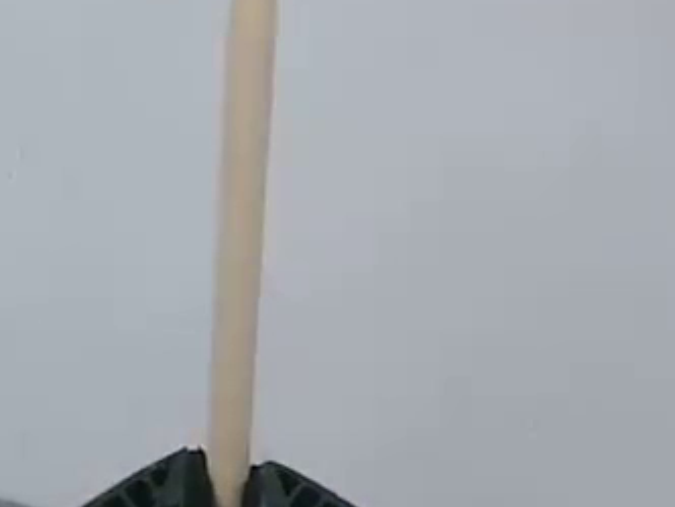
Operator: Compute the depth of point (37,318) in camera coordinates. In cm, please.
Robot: 44.3 cm.
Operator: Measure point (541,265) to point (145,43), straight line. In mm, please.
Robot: 200 mm.
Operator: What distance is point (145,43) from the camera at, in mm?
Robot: 399 mm.
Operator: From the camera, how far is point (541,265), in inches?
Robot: 16.3 in.
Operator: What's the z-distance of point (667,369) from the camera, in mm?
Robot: 425 mm.
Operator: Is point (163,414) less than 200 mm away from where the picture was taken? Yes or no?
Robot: No.
